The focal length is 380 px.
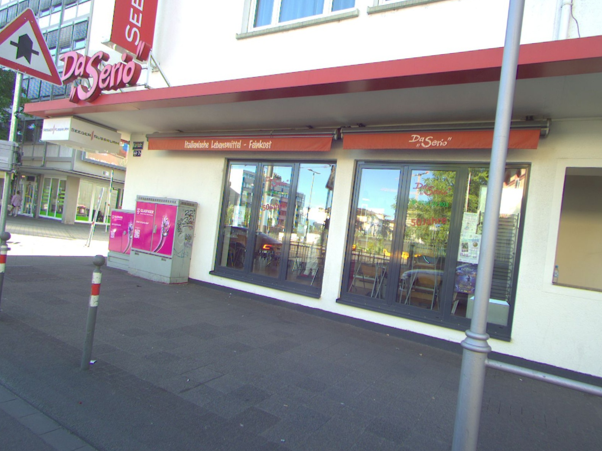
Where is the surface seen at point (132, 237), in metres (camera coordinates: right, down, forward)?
(-3.87, 0.27, 8.81)

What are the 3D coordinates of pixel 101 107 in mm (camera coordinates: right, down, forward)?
(-3933, -2247, 7689)

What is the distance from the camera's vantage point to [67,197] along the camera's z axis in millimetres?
25112

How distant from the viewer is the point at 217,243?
803cm

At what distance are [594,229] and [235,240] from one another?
24.4ft

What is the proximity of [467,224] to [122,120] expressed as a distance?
7405mm

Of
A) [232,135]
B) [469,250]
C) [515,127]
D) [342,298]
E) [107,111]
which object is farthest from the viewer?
[107,111]

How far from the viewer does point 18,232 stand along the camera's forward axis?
16.8 meters

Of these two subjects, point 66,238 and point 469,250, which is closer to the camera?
point 469,250

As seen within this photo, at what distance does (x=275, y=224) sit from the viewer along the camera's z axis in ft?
50.2

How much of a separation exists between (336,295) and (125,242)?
542 cm

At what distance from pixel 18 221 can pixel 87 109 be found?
18.8 metres

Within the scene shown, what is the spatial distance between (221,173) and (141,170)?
2.67m

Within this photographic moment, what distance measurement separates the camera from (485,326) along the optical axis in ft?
17.0

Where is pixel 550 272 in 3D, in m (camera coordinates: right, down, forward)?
(3.30, 0.60, 4.79)

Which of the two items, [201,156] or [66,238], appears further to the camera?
[66,238]

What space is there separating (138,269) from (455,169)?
6.81m

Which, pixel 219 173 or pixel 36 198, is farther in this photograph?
pixel 36 198

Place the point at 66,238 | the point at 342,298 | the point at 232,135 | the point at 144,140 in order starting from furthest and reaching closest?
the point at 66,238 > the point at 144,140 > the point at 232,135 > the point at 342,298

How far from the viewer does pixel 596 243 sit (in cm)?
614

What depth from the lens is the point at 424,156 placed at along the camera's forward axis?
5.80m

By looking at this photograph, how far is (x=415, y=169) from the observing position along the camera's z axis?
5.89 m

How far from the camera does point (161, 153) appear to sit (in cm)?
915
